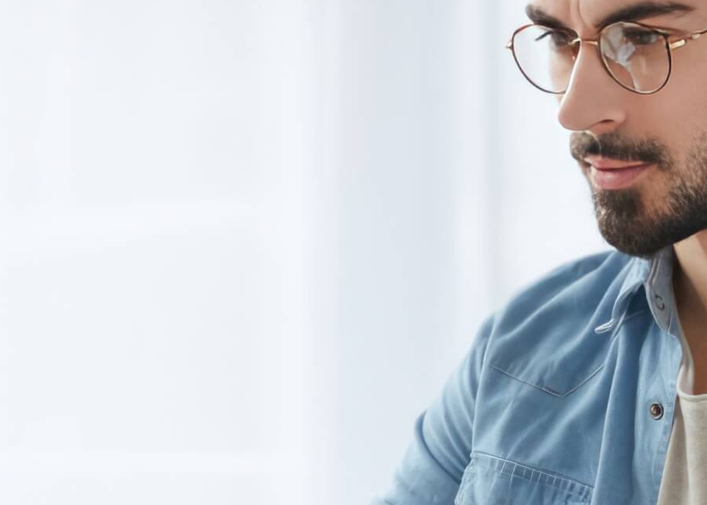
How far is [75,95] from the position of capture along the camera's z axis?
2.51 meters

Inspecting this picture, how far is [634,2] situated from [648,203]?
171 mm

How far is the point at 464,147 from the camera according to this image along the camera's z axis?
299 centimetres

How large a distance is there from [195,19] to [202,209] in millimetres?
279

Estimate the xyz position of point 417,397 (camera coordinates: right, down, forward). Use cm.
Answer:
(10, 24, 287)

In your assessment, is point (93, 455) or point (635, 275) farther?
point (93, 455)

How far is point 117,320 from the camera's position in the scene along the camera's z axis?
2.53m

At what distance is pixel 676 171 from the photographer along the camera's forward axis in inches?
58.5

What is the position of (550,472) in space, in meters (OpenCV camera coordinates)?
(0.17, 0.20, 1.55)

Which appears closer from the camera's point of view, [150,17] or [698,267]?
[698,267]

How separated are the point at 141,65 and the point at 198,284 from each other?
32 centimetres

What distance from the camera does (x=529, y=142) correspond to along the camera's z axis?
3.08 meters

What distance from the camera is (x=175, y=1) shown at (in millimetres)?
2622

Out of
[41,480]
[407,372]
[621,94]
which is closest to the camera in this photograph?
[621,94]

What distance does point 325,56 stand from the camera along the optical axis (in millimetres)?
2758

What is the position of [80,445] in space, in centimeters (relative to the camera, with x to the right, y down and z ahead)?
(-38, 27, 247)

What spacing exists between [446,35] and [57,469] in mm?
1003

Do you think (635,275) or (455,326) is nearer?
(635,275)

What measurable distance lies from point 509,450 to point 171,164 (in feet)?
3.74

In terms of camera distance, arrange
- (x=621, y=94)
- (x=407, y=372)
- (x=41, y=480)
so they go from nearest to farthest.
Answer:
1. (x=621, y=94)
2. (x=41, y=480)
3. (x=407, y=372)

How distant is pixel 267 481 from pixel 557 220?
773 millimetres

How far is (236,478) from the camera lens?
263 cm

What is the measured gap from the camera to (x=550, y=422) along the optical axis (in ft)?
5.19
